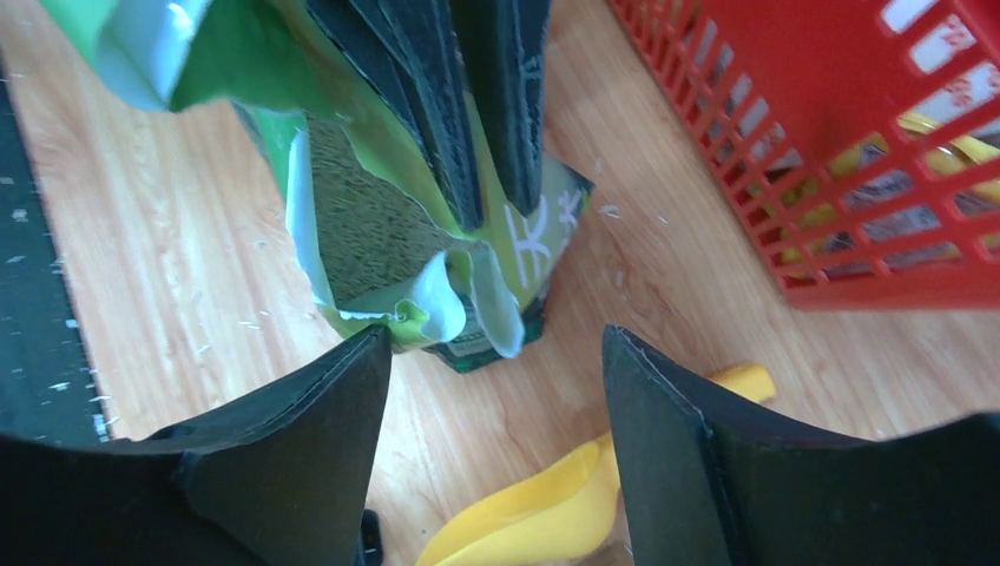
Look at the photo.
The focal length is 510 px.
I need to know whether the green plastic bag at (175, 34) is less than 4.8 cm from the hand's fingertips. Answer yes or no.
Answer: No.
